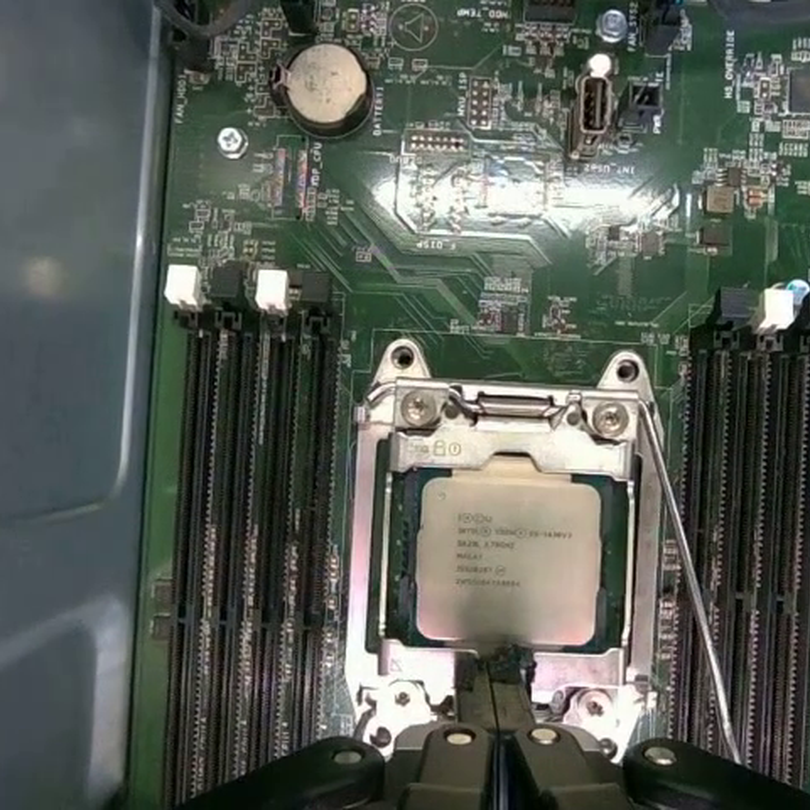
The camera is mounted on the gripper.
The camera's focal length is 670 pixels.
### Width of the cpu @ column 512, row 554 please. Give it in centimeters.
4.5 centimeters

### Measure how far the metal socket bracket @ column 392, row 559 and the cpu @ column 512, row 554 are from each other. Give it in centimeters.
3.0 centimeters

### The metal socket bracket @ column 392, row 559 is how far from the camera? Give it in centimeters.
16.5 centimeters

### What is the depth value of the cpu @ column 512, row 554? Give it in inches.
6.3 inches

